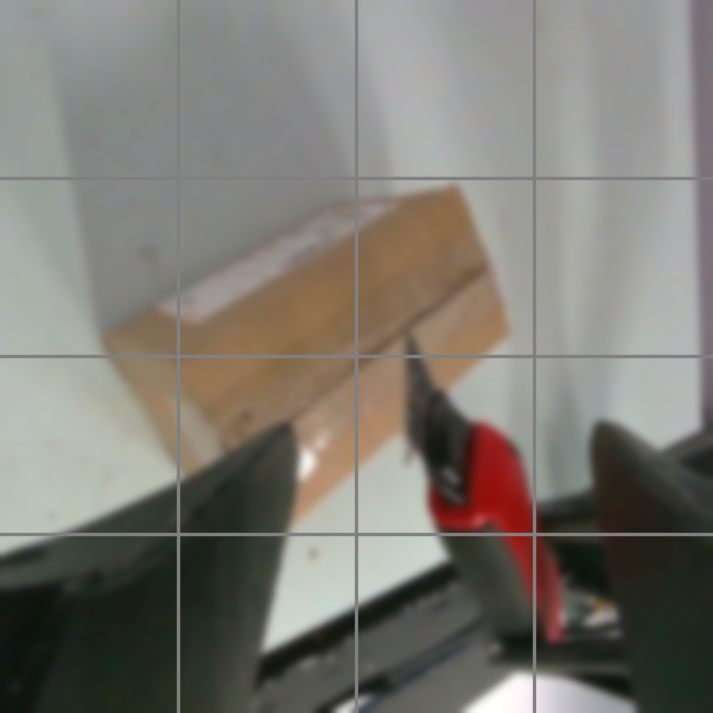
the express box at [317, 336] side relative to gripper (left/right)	left
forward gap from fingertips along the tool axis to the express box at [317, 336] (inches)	4.4
